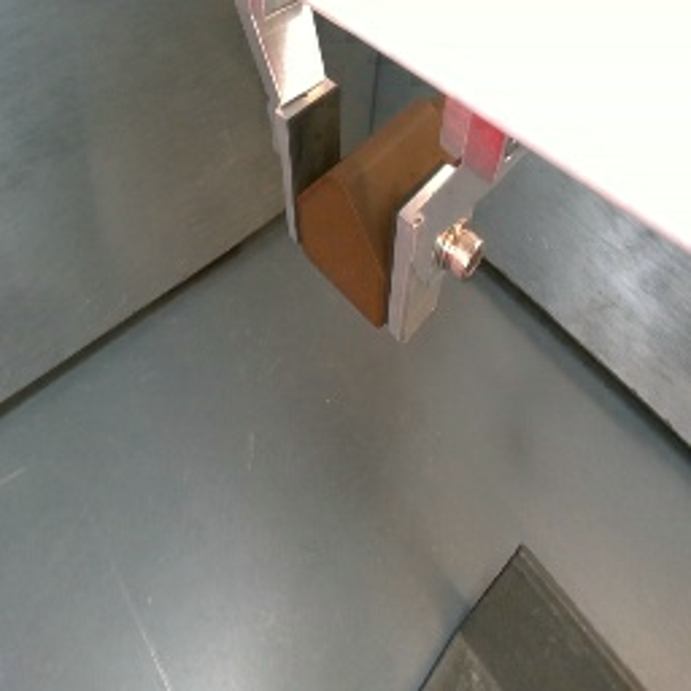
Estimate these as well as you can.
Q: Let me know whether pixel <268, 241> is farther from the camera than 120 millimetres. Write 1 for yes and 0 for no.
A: 1
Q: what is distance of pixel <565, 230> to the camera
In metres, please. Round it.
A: 0.26 metres
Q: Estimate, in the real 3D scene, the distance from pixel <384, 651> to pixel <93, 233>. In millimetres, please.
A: 216 millimetres
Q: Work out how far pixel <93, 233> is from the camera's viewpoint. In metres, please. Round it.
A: 0.23 metres
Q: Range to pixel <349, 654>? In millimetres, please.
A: 181 millimetres
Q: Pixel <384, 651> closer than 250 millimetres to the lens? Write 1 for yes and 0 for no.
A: 1
